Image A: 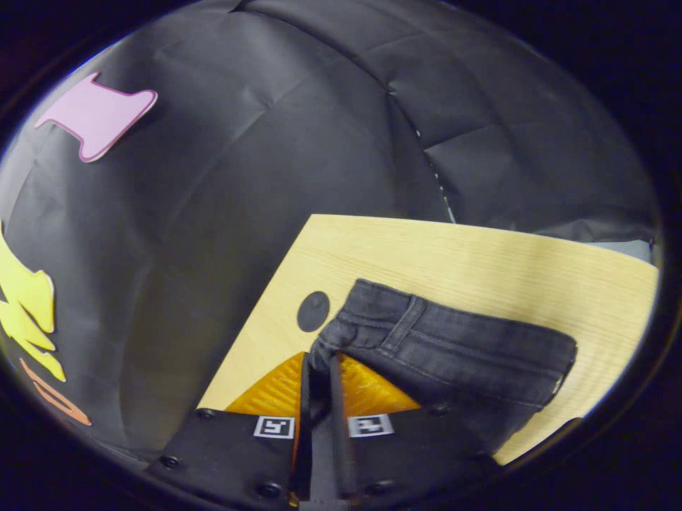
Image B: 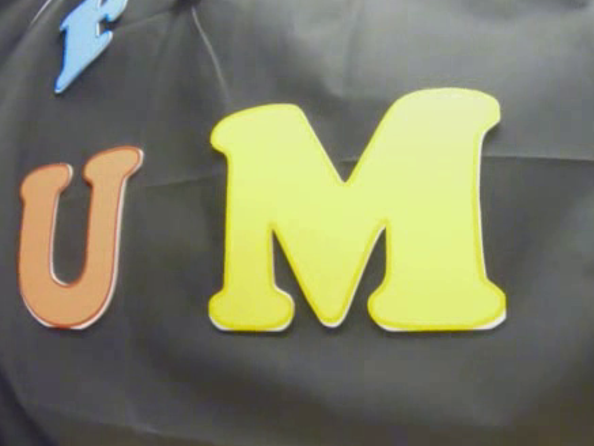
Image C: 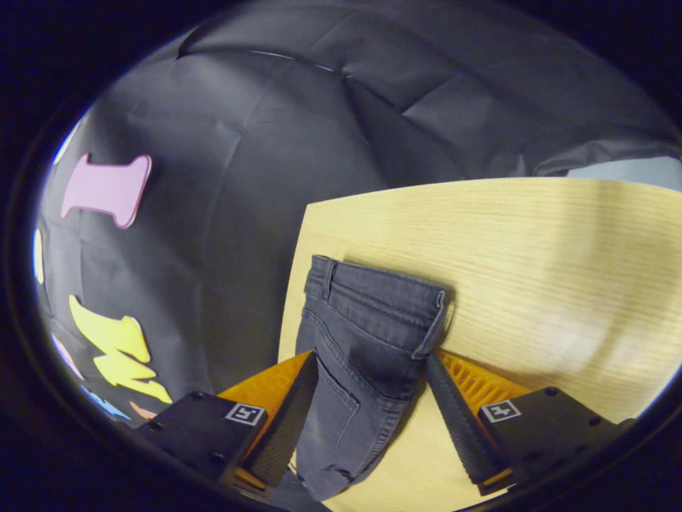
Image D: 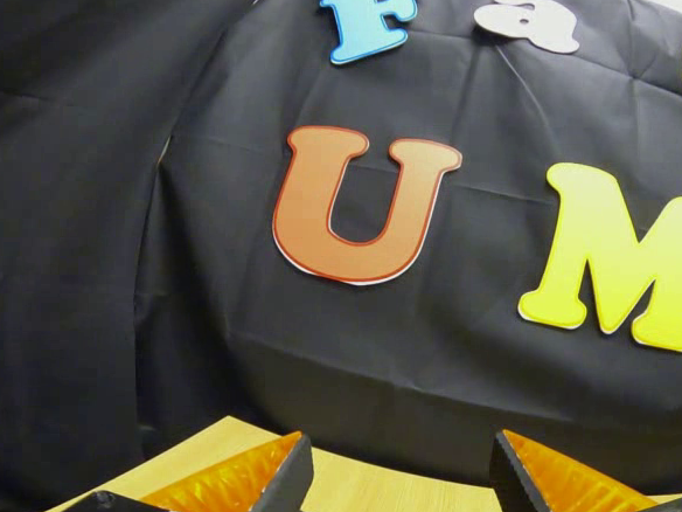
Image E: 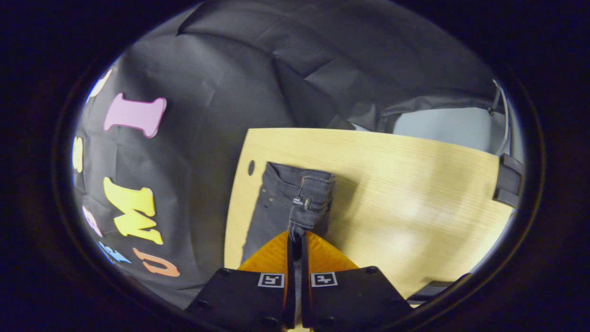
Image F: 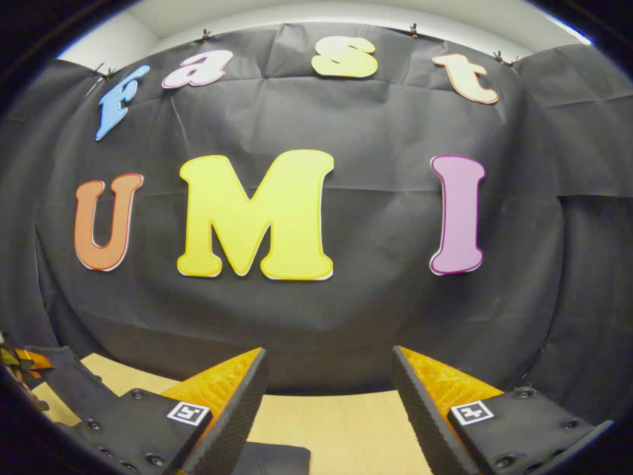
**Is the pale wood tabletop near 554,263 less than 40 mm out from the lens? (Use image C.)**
Nope

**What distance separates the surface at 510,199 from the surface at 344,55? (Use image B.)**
My estimate is 342 mm.

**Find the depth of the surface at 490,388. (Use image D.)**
The surface at 490,388 sits about 494 mm away.

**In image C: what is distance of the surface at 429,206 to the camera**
156 mm from the camera.

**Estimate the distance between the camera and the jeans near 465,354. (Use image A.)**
Depth: 101 mm.

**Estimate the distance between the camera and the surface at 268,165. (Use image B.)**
Close to 582 mm.

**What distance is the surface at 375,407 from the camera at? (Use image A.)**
Approximately 73 mm.

